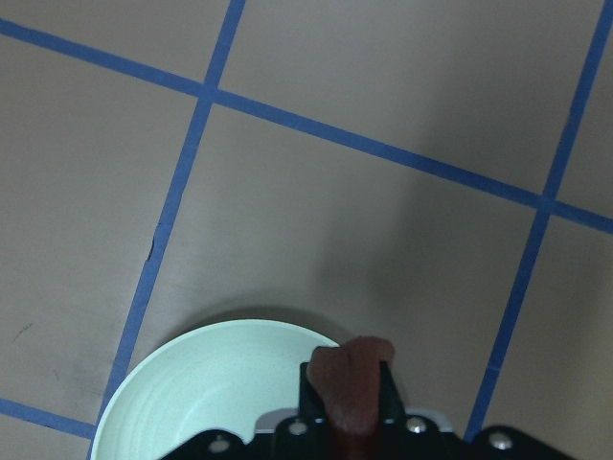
**Please verify whether the lens is less than 7 inches from point (304,178). True or false?**
false

**Estimate depth: point (334,315). Answer in a sentence.**
Seen from the camera, point (334,315) lies at a depth of 11.8 inches.

**Find the distance between point (44,161) and point (304,178). Answer in a sentence.**
A string stretched from point (44,161) to point (304,178) would measure 6.8 inches.

**How far is point (44,161) from me, looking through this camera? Answer in a sentence.**
Measured from the camera, point (44,161) is 11.5 inches away.

**Check: point (525,258) nearer than 30 inches to camera? True or false?**
true

**Tell me the distance from the viewpoint to point (46,382). Answer in a sentence.**
Point (46,382) has a depth from the camera of 11.7 inches.

**Would you say point (340,57) sits under 5 inches away from the camera? True or false?**
false

